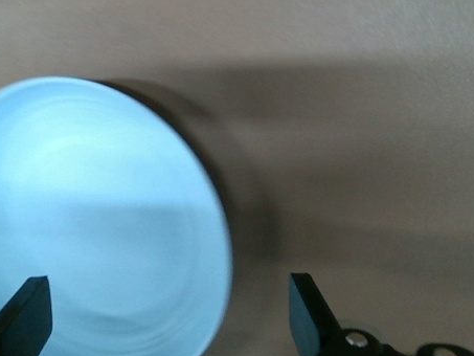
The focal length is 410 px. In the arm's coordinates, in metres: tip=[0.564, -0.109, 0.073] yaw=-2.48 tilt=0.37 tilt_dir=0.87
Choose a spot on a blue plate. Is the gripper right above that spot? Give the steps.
Blue plate: at (67, 182)
Where the gripper would land: (218, 221)
Gap right in the image ≈ -0.106 m
Gap up in the image ≈ 0.008 m
Image right, in the arm's axes = (cos(yaw), sin(yaw)) = (cos(-2.48), sin(-2.48)) = (-0.789, -0.614)
Image up, in the arm's axes = (-sin(yaw), cos(yaw)) = (0.614, -0.789)
Move = gap right · image right + gap up · image up = -0.106 · (-0.789, -0.614) + 0.008 · (0.614, -0.789) = (0.089, 0.059) m
New position = tip + move = (0.564, -0.109) + (0.089, 0.059) = (0.653, -0.050) m
Length of the move = √(0.089² + 0.059²) = 0.107 m
Lined up (within 0.02 m)? 0.107 ≥ 0.02, so no
